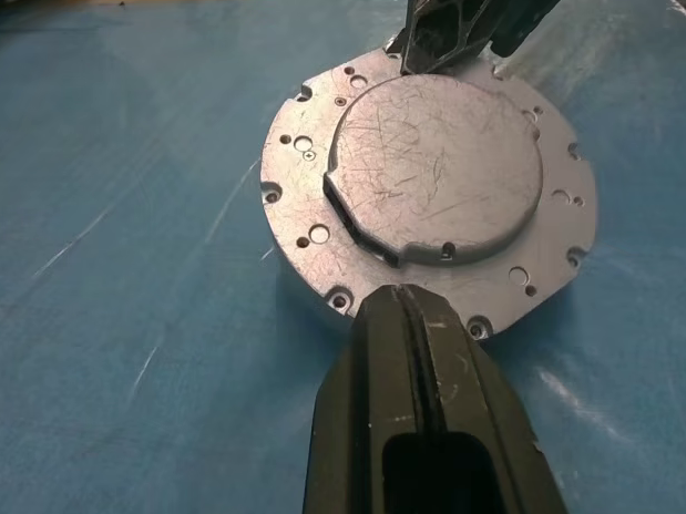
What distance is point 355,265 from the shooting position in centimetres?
10.8

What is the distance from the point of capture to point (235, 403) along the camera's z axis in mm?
127

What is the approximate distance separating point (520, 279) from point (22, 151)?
28.3 cm

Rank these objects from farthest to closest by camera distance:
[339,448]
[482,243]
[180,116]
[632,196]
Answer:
[180,116] > [632,196] > [482,243] > [339,448]

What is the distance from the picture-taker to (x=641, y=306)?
0.439 feet

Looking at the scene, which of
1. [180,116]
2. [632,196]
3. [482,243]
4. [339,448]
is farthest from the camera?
[180,116]

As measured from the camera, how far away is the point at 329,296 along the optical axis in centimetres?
10.6

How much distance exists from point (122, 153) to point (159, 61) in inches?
5.02

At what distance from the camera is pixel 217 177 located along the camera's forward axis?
8.16 inches

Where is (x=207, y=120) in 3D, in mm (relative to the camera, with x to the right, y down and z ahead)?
(-78, -79, 249)

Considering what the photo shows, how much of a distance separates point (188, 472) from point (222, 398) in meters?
0.022

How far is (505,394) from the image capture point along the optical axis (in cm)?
6.5

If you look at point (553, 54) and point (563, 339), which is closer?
point (563, 339)

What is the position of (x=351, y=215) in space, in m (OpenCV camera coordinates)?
(0.002, -0.010, 0.108)

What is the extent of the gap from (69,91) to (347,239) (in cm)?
29.9

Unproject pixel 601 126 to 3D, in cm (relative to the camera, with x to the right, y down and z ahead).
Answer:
(12.4, -6.3, 20.3)

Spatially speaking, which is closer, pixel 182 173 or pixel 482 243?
pixel 482 243

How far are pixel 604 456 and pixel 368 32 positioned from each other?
0.987 feet

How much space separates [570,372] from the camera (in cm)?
12.1

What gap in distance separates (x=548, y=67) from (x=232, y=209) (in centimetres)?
20.1

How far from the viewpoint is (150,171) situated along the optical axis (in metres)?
0.219

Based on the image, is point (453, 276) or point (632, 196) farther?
point (632, 196)

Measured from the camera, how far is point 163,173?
0.710 ft
